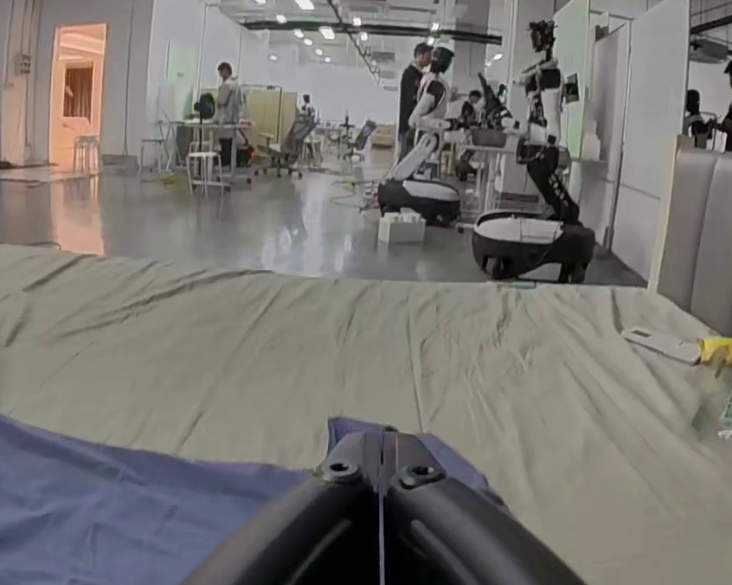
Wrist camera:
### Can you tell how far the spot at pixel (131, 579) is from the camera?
31.6 centimetres.

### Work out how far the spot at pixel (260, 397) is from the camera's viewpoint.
59.6 centimetres.

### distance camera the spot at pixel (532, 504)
43.2 centimetres.

